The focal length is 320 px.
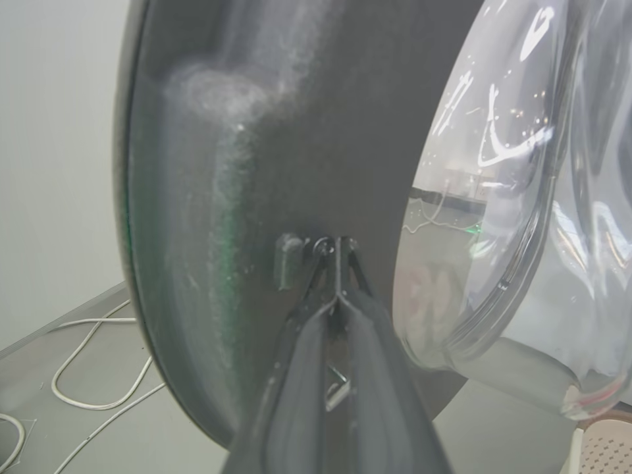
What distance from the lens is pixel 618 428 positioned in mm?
375

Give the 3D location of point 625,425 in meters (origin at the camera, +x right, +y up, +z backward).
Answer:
(0.398, -0.245, -0.370)

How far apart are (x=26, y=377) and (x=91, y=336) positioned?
0.460 ft

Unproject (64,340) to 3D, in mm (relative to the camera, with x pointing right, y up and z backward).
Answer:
(-600, -247, -808)

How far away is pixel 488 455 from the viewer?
49.4 cm

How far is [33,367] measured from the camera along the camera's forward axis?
0.751m

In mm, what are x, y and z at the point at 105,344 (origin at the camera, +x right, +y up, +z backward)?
(-483, -247, -779)

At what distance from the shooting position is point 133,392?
0.662 m

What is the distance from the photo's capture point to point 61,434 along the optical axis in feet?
1.987

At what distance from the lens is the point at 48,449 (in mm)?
585

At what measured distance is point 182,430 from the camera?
0.595 metres

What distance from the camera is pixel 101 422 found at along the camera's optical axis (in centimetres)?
61.5

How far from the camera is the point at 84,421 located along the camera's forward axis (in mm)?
623
